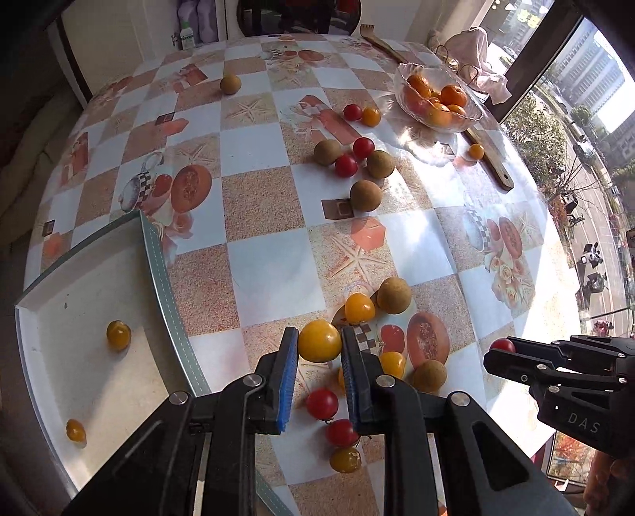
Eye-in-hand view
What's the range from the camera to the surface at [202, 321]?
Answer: 16.2 cm or so.
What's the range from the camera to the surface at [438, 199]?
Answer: 21.9 cm or so.
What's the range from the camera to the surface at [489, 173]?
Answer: 25.0 cm or so.
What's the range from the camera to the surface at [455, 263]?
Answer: 20.1 cm or so.
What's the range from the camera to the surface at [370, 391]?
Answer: 7.2 cm or so.
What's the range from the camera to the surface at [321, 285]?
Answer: 18.1 cm or so.
